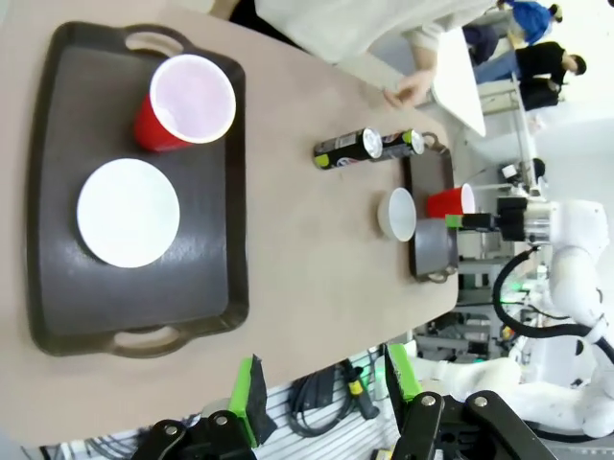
As far as I can tell, pixel (192, 216) is 459 millimeters from the camera.
In this image, the depth of pixel (327, 381) is roughly 836 millimeters.
Along the camera's viewing axis, pixel (279, 265) is 566 millimeters out.
